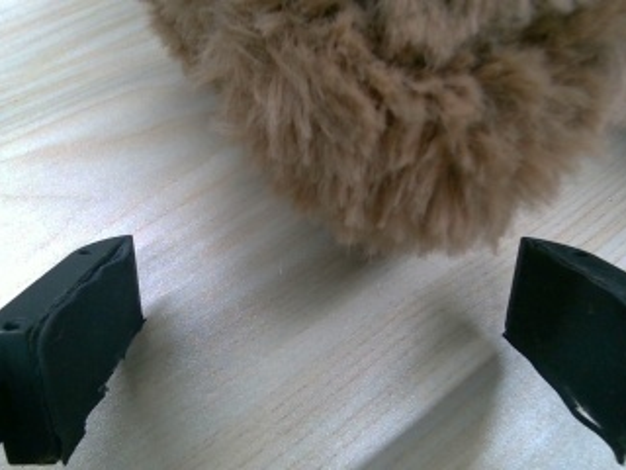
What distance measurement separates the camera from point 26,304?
62 millimetres

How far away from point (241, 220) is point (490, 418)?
0.077 m

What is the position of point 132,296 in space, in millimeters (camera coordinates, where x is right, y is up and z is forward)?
(-37, -13, 85)

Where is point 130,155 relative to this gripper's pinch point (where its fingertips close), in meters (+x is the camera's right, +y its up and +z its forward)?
(-0.056, 0.031, 0.008)

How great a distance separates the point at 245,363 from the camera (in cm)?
9.8

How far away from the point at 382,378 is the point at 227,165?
72mm

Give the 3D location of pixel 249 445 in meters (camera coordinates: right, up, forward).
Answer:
(-0.014, -0.045, 0.090)

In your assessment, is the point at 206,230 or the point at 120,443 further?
the point at 206,230

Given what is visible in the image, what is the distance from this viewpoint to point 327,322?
0.343ft

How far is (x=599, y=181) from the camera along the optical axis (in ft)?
0.448

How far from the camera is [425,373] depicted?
0.101m

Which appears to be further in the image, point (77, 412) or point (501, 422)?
point (501, 422)

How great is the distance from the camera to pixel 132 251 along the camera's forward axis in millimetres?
85

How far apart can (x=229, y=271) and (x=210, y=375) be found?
2.6cm

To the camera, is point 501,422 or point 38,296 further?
point 501,422

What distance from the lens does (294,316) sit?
104 mm

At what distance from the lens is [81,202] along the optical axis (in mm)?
113

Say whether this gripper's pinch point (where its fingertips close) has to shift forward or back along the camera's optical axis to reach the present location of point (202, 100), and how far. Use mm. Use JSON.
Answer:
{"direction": "forward", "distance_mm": 21}

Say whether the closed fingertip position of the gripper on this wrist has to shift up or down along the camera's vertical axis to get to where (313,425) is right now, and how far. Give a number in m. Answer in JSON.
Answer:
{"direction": "down", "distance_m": 0.034}

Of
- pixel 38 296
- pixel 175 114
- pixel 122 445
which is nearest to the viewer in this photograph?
pixel 38 296

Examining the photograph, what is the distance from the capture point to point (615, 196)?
0.441 feet

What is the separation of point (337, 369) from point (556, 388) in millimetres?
44

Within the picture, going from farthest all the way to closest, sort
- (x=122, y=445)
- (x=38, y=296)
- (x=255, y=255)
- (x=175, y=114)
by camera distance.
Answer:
(x=175, y=114)
(x=255, y=255)
(x=122, y=445)
(x=38, y=296)

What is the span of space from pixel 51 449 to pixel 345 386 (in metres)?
0.060

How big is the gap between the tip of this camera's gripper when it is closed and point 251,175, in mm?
33

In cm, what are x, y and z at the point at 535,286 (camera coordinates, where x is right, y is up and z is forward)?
(4.3, -1.0, 8.4)

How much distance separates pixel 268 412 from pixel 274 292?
0.092 ft
